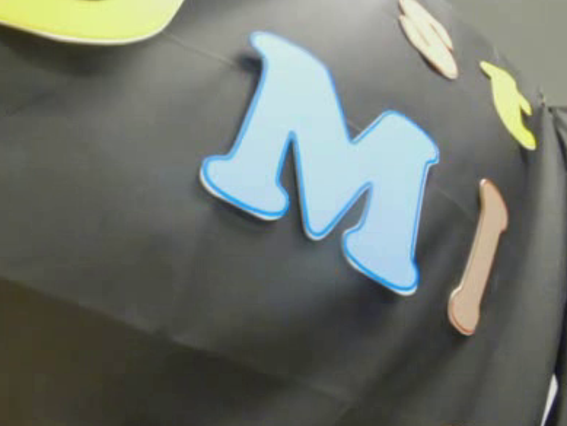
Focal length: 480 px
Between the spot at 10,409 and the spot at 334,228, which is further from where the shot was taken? the spot at 334,228
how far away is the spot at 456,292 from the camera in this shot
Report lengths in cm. 78.0 centimeters
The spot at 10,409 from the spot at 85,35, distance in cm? 49.2 centimeters
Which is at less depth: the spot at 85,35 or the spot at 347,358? the spot at 85,35
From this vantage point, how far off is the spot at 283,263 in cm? 57.7 centimeters
